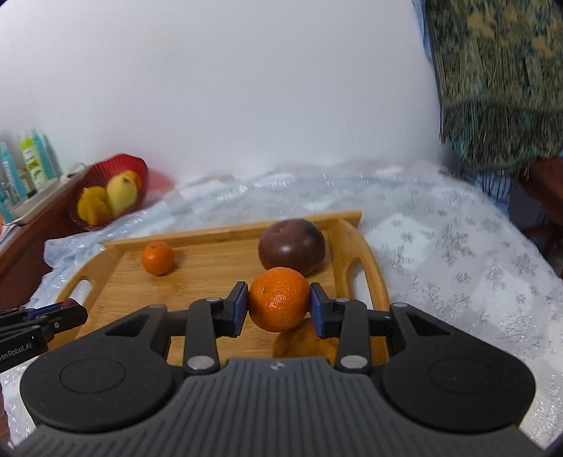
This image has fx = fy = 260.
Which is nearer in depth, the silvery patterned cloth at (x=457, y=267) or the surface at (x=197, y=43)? the silvery patterned cloth at (x=457, y=267)
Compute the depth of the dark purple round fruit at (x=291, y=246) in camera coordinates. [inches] 9.3 inches
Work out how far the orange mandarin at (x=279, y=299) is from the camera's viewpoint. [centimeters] 12.5 centimeters
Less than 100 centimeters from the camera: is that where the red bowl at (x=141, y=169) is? yes
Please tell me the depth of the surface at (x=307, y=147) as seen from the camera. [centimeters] 59.4 centimeters
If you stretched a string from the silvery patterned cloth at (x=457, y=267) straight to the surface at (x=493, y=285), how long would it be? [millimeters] 48 millimeters
